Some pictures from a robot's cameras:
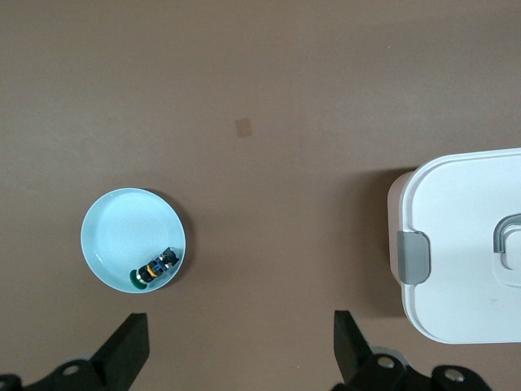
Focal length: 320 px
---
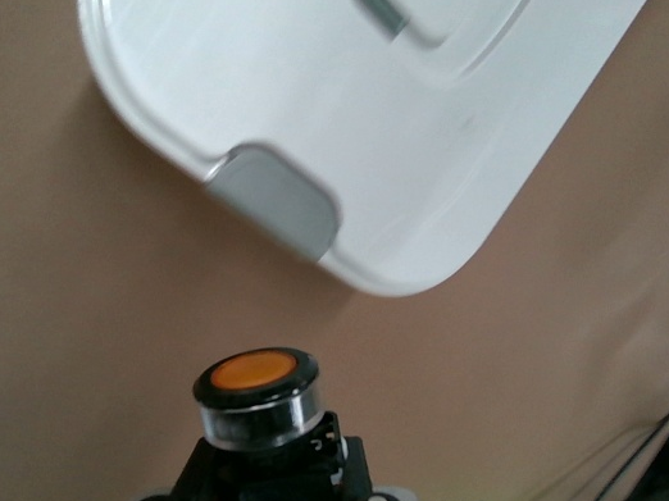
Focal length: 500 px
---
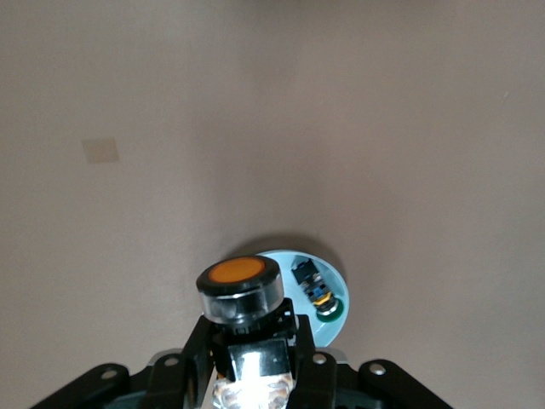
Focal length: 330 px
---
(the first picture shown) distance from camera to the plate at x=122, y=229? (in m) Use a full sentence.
Measured from the camera, the plate at x=122, y=229 is 0.556 meters away.
